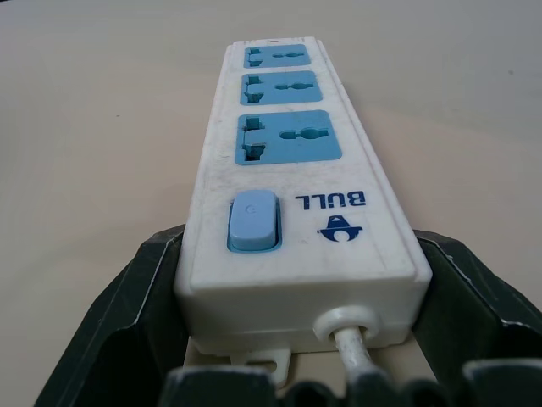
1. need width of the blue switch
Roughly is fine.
Roughly 1 cm.
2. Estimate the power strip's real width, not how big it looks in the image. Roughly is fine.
Roughly 6 cm.
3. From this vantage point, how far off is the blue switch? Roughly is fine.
Roughly 8 cm.
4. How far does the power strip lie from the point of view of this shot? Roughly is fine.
Roughly 7 cm.
